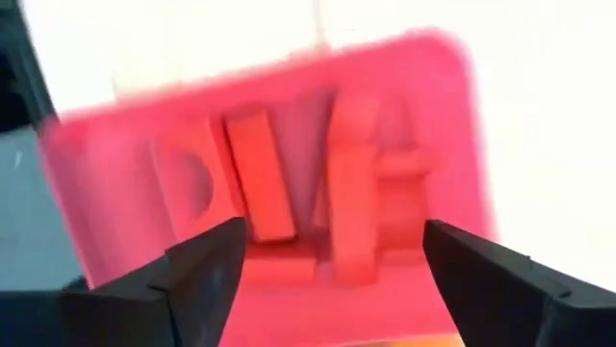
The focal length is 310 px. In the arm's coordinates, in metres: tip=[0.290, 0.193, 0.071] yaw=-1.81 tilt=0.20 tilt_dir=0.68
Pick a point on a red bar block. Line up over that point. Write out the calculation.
Red bar block: pixel (248, 128)
Going straight down, the gripper lands at: (346, 191)
Error right in the picture ~ -0.054 m
Error up in the picture ~ 0.028 m
Picture right, in the arm's axes = (cos(yaw), sin(yaw)) = (cos(-1.81), sin(-1.81)) = (-0.237, -0.972)
Picture up, in the arm's axes = (-sin(yaw), cos(yaw)) = (0.972, -0.237)
Move = error right * picture right + error up * picture up = -0.054 * (-0.237, -0.972) + 0.028 * (0.972, -0.237) = (0.040, 0.046) m
Goal = tip + move = (0.290, 0.193) + (0.040, 0.046) = (0.330, 0.239) m
Distance to move = sqrt(0.040**2 + 0.046**2) = 0.061 m
Lined up before the move (within 0.02 m)? 0.061 >= 0.02, so no
